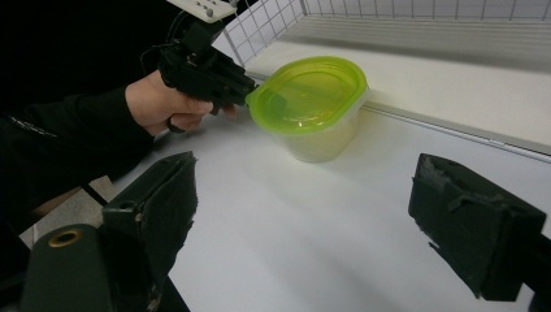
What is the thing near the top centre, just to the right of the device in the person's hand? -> It's a see-through food container with a green lid.
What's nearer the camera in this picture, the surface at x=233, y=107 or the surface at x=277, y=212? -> The surface at x=277, y=212.
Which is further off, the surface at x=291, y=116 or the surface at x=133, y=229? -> The surface at x=291, y=116.
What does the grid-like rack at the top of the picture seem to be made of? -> White-coated metal wire, by the look of it.
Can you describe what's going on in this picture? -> A plastic container with a green lid sits on a white surface, next to a white wire rack. On the left, a person in a dark sleeve is holding a black device near the container. Two dark gripper jaws frame the view at the lower left and right.
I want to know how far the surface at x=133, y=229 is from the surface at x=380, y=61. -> ~32.6 cm.
